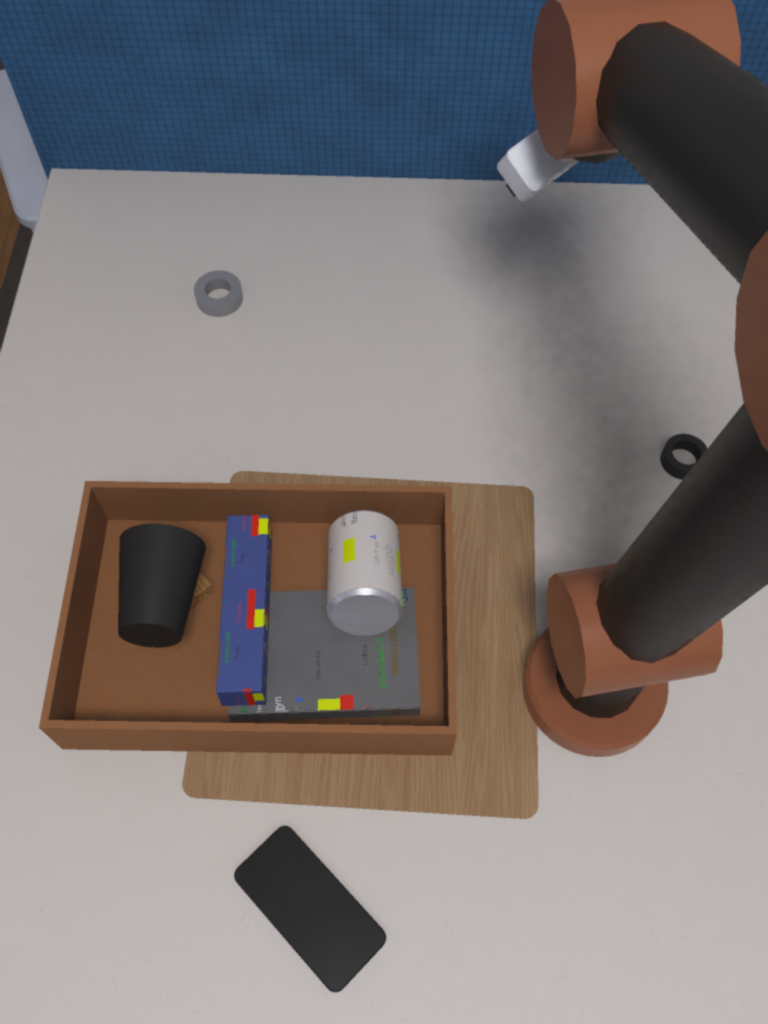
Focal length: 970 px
Depth comparison between pixel (65, 478) and the can seen at (364, 573): which is farther? Answer: Pixel (65, 478).
Quick one: depth of pixel (726, 278)? Answer: 124.1 centimeters.
For my depth test, please say which of pixel (115, 589) and the phone seen at (310, 908) is the farther object. Answer: Pixel (115, 589).
Which is more close to camera, pixel (689, 216) or pixel (560, 775)? Answer: Pixel (689, 216).
